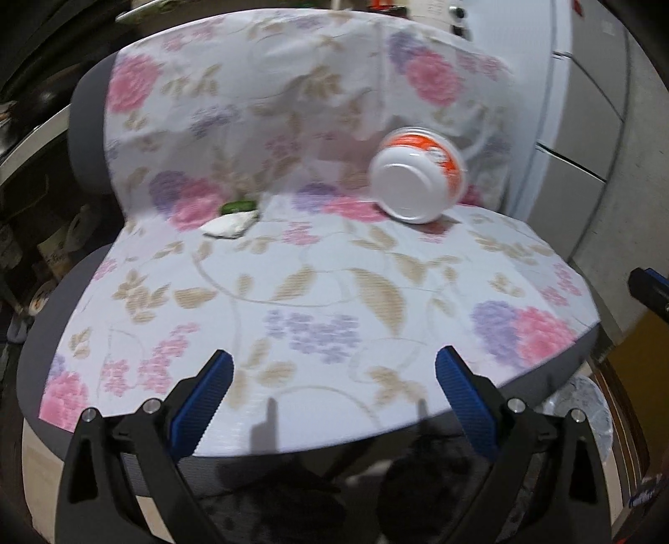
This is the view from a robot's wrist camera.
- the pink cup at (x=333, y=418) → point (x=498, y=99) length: Not in frame
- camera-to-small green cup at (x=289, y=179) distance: Small green cup not visible
- the orange-and-white instant-noodle bowl distance to camera: 287 mm
- crumpled white scrap position in the image: (x=230, y=226)
